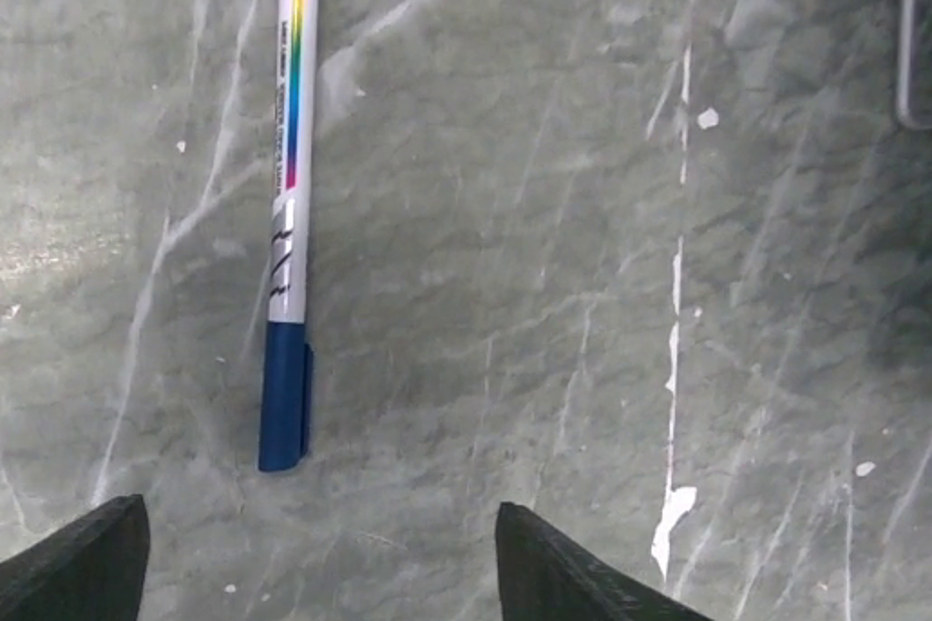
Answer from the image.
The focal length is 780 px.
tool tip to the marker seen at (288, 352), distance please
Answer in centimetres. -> 8.0 cm
